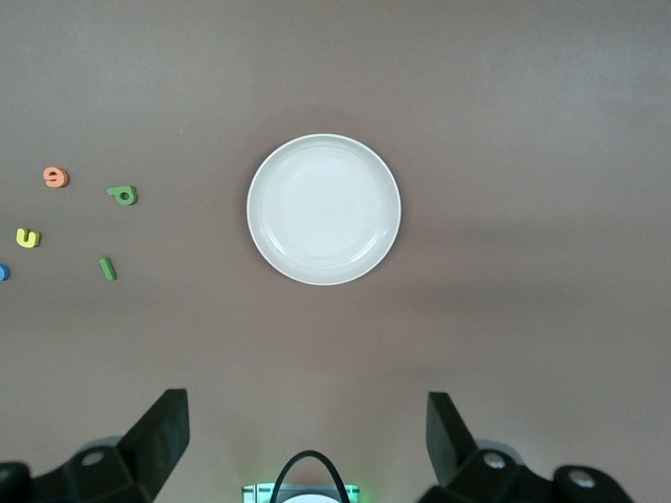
Input: Which one is more distant from the lens: point <639, 380> or point <122, 441>?
Output: point <639, 380>
Input: Need depth of point <33, 170> from the camera. No need to be exact.
Output: 520 millimeters
Input: what's the real distance the beige plate located at <324, 209> to point <464, 319>
No need to be exact.
Output: 265 millimeters
Input: At what distance from the camera does the beige plate located at <324, 209> appear? No need to be exact.
Output: 544 millimeters
Input: Estimate the distance from the camera to point <625, 378>. No need to be exact.
Output: 640 millimeters
